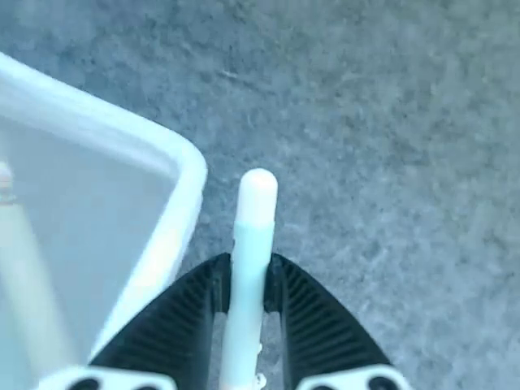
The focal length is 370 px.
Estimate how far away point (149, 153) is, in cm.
16.8
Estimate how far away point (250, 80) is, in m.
0.165
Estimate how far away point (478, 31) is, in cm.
16.3
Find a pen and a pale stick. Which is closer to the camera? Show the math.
Pen: at (253, 211), depth ≈ 11.9 cm
Pale stick: at (20, 253), depth ≈ 17.3 cm
Comparison: 11.9 < 17.3
Closer to the camera: pen
